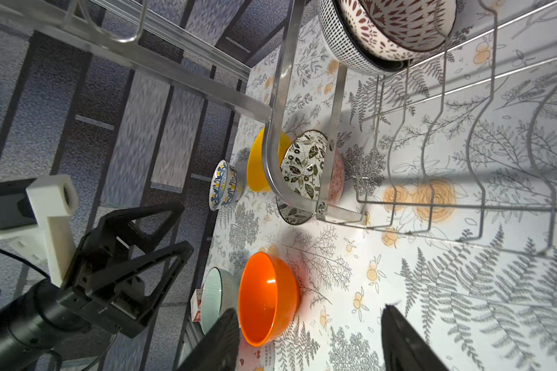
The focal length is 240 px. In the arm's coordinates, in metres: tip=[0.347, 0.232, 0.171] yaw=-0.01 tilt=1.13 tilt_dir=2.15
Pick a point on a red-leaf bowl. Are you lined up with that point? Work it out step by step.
Red-leaf bowl: at (394, 8)
Where the gripper would land, going straight down: (461, 306)
Offset right in the image ≈ 0.020 m, ignoring height (the point only appears left of the landing spot because of the viewpoint)
Offset up in the image ≈ 0.245 m
Image right, in the arm's axes = (cos(yaw), sin(yaw)) = (cos(-0.01), sin(-0.01)) = (1.000, -0.010)
Image up, in the arm's axes = (-sin(yaw), cos(yaw)) = (0.010, 1.000)
Move = offset right · image right + offset up · image up = 0.020 · (1.000, -0.010) + 0.245 · (0.010, 1.000) = (0.022, 0.245) m
Goal = tip + move = (0.347, 0.232) + (0.022, 0.245) = (0.369, 0.477) m
Distance to move = √(0.022² + 0.245²) = 0.246 m
Lined up (within 0.02 m)? 0.246 ≥ 0.02, so no
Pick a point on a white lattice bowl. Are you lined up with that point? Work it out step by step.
White lattice bowl: at (336, 41)
Where the gripper would land, going straight down: (461, 306)
Offset right in the image ≈ -0.011 m
Offset up in the image ≈ 0.190 m
Image right, in the arm's axes = (cos(yaw), sin(yaw)) = (cos(-0.01), sin(-0.01)) = (1.000, -0.010)
Image up, in the arm's axes = (-sin(yaw), cos(yaw)) = (0.010, 1.000)
Move = offset right · image right + offset up · image up = -0.011 · (1.000, -0.010) + 0.190 · (0.010, 1.000) = (-0.009, 0.190) m
Goal = tip + move = (0.347, 0.232) + (-0.009, 0.190) = (0.338, 0.422) m
Distance to move = √((-0.009)² + 0.190²) = 0.190 m
Lined up (within 0.02 m)? 0.190 ≥ 0.02, so no
